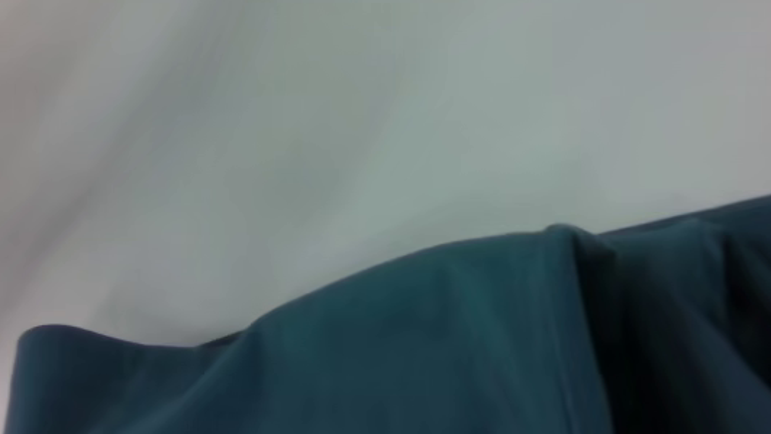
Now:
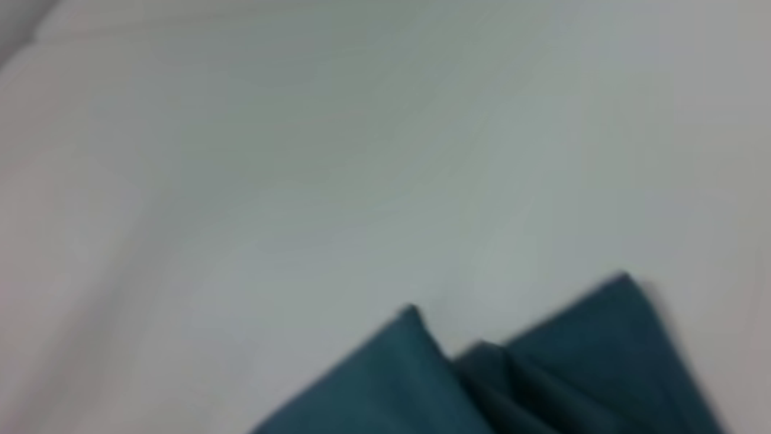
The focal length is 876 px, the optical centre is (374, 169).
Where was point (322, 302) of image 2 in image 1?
[436, 86]
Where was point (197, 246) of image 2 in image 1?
[268, 2]
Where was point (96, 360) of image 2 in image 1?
[154, 139]
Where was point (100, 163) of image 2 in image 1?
out of view
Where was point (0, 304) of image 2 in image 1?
[39, 61]
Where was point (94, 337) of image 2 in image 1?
[150, 110]
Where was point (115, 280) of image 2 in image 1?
[169, 41]
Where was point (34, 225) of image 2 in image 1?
out of view
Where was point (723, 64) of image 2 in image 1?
out of view
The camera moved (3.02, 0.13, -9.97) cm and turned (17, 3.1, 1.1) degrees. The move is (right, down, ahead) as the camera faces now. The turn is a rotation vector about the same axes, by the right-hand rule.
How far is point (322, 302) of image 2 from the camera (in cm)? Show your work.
Match in image 1: (436, 86)
Lens distortion: small
Corrected for the turn = (436, 86) rotated by (-17, -3.1, -1.1) degrees = (390, 348)
Shift in x = 390 - 322 = 68 px
Pixels from centre = 390 - 374 = 16 px
Depth = (focal length * move right - pixels from centre * move ahead) / shift = (876 * 3.02 - 16 * (-9.97)) / 68 = (2645.52 - (-159.52)) / 68 = 2805.04 / 68 = 41.3 cm
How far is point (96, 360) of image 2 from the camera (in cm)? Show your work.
Match in image 1: (154, 139)
Lens distortion: small
Corrected for the turn = (154, 139) rotated by (-17, -3.1, -1.1) degrees = (96, 411)
Shift in y = 411 - 360 = 51 px
Pixels from centre = 411 - 169 = 242 px
Depth = (focal length * move down - pixels from centre * move ahead) / shift = (876 * 0.13 - 242 * (-9.97)) / 51 = (113.88 - (-2412.74)) / 51 = 2526.62 / 51 = 49.5 cm
